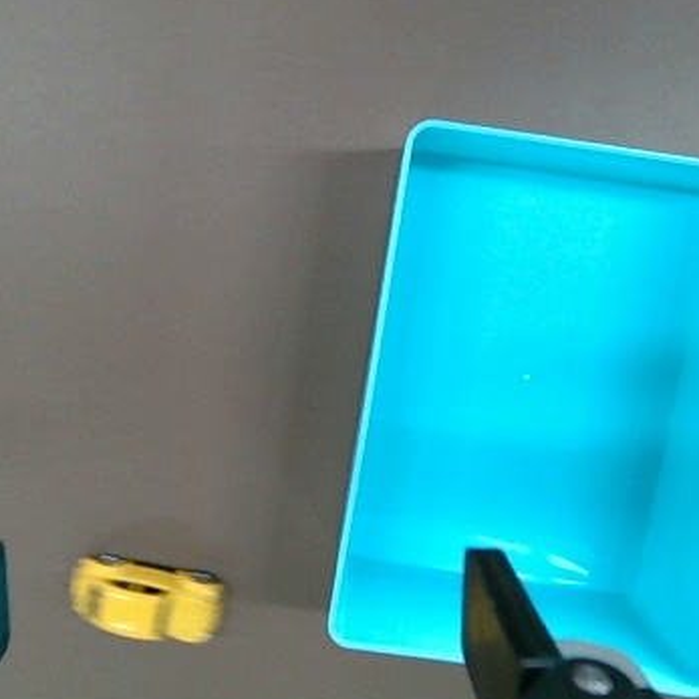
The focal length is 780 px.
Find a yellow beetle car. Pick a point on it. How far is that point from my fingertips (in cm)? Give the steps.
Where the fingertips would meet: pixel (241, 564), depth ~ 16.4 cm
Yellow beetle car: pixel (133, 599), depth ~ 55.4 cm
Ahead = object depth - fingertip depth = 55.4 - 16.4 = 39.0 cm
Right of the fingertips ~ -10.3 cm
Down from the fingertips ~ 16.7 cm
Distance = sqrt(ahead**2 + right**2 + down**2) = sqrt(39.0**2 + (-10.3)**2 + 16.7**2) = 43.7 cm
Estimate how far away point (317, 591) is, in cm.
58.1
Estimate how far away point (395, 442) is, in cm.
56.3
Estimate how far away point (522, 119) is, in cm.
53.6
